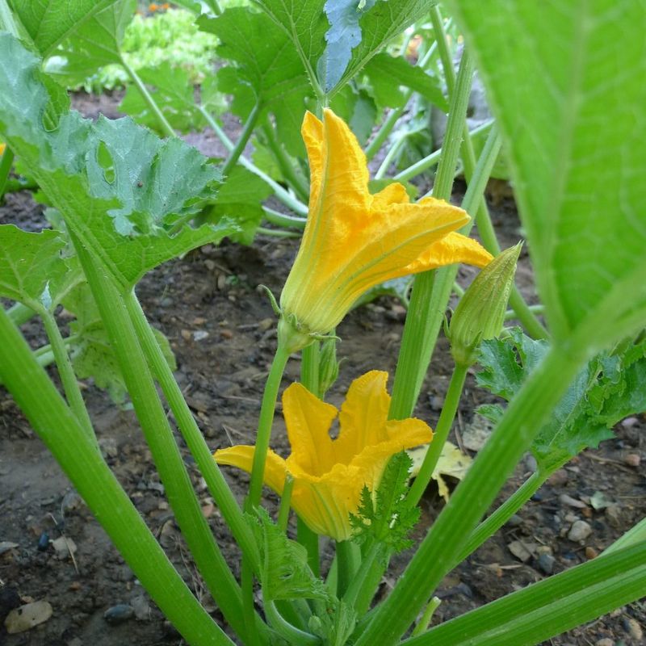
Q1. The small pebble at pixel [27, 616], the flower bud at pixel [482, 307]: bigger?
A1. the flower bud

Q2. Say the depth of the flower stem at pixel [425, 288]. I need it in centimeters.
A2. 75.6 centimetres

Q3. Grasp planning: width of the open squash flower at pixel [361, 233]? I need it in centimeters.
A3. 10.7 centimetres

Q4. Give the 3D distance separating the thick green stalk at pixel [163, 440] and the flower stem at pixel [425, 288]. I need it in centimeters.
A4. 18.9 centimetres

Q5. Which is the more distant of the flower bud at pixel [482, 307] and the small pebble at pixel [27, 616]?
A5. the small pebble

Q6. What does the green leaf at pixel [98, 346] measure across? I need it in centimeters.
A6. 9.6 centimetres

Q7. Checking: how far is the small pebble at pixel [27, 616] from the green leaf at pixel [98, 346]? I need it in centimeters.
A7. 25.1 centimetres

